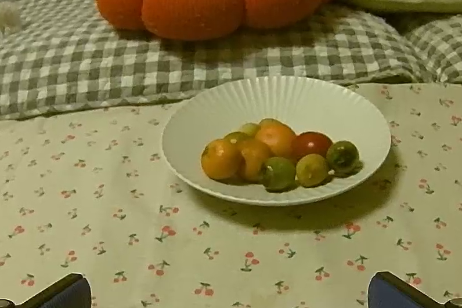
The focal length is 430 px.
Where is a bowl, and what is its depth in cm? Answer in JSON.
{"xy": [277, 97], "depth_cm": 46.5}
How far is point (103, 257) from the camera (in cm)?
33.6
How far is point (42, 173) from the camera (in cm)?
44.5
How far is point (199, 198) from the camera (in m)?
0.385
